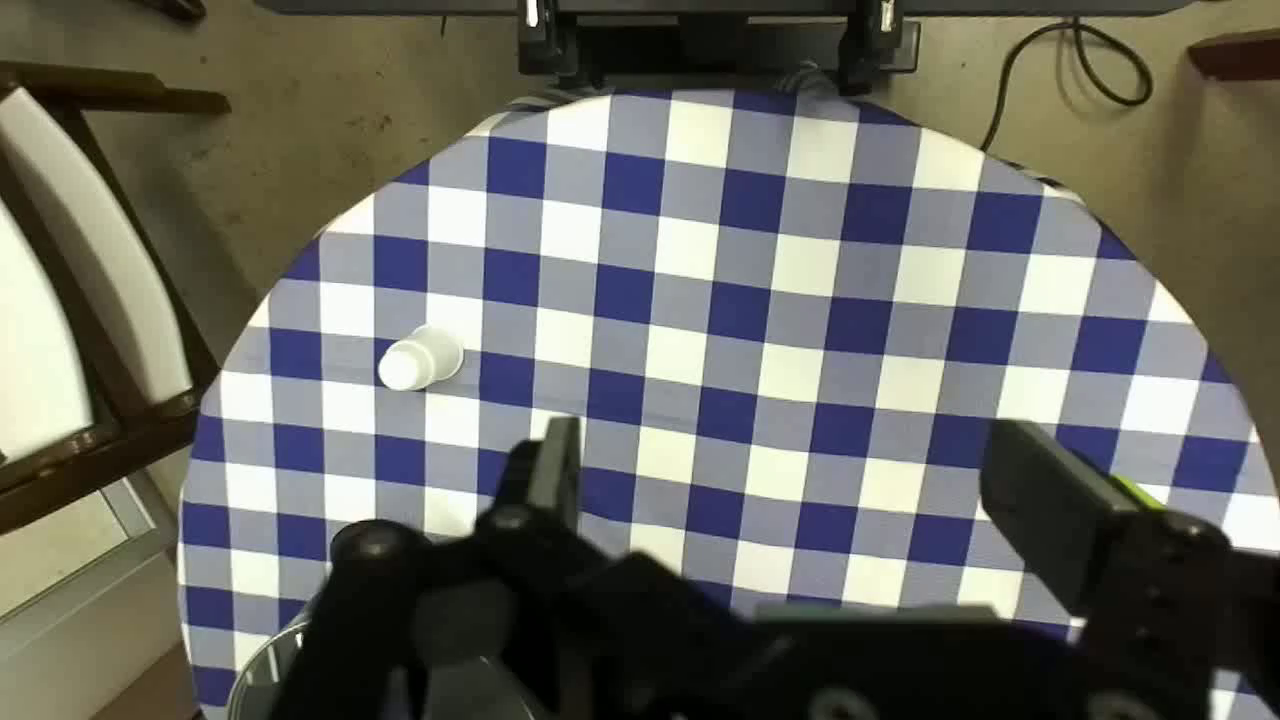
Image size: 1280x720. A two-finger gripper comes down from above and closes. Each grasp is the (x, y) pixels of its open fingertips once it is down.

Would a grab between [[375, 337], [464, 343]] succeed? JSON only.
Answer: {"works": true}

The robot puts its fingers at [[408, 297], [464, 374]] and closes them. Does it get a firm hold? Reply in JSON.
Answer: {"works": false, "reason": "slips"}

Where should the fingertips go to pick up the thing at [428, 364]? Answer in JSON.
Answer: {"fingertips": [[401, 325], [442, 392]]}

